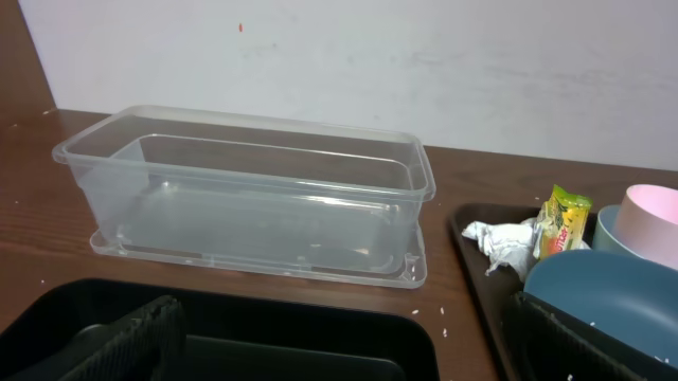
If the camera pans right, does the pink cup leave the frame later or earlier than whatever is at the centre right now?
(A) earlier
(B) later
B
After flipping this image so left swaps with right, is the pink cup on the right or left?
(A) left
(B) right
A
